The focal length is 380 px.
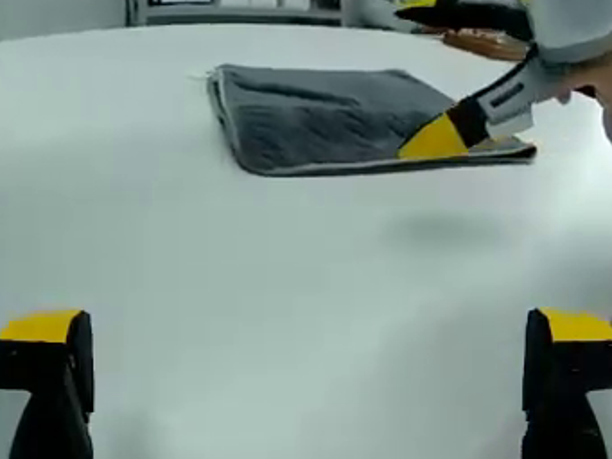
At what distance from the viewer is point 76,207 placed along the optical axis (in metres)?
0.241

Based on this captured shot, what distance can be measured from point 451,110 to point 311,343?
0.562ft

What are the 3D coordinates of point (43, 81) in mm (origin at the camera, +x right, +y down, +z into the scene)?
(-409, -206, 454)

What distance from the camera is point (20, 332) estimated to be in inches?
3.19

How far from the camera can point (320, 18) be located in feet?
8.863

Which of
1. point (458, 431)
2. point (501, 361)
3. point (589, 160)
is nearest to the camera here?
point (458, 431)

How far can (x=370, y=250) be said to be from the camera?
0.252 metres

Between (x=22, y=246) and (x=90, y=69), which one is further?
(x=90, y=69)

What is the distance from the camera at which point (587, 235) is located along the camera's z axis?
286 mm

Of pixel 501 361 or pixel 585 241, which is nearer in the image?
pixel 501 361

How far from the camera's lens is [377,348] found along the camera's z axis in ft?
0.614

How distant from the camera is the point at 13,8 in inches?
62.45

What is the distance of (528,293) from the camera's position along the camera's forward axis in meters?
0.225

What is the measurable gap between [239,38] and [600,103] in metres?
0.836

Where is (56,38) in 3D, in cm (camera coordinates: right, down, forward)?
(-65.2, -45.4, 73.3)

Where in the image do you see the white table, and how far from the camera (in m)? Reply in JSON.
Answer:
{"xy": [261, 257], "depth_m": 0.233}

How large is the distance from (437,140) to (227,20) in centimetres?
262.4

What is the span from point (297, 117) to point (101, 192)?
7.55 inches
